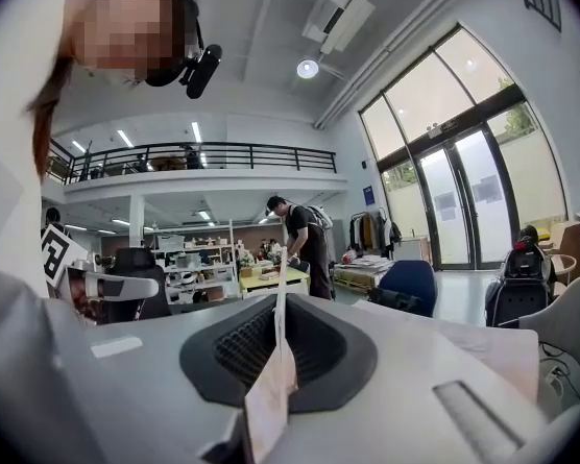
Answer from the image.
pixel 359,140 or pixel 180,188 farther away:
Pixel 359,140
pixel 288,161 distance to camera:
4.08 m
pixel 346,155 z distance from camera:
4.21 m
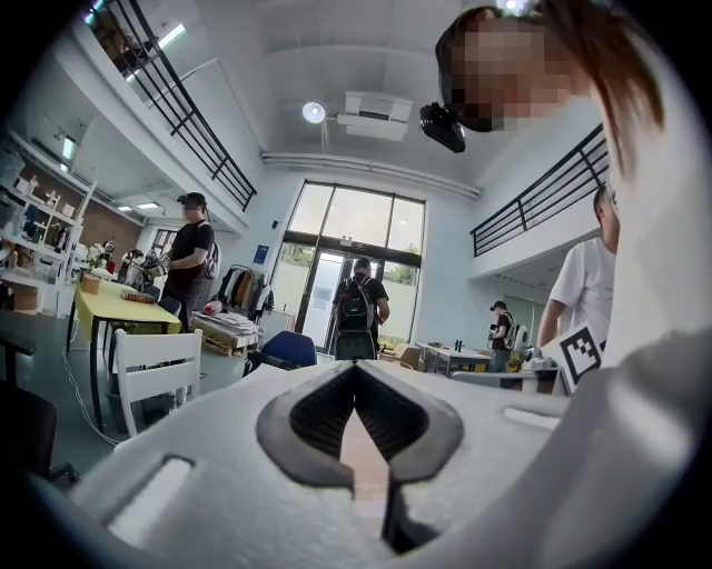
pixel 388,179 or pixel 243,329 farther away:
Pixel 388,179
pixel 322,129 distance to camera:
3.33 m
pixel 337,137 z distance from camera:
3.81 m
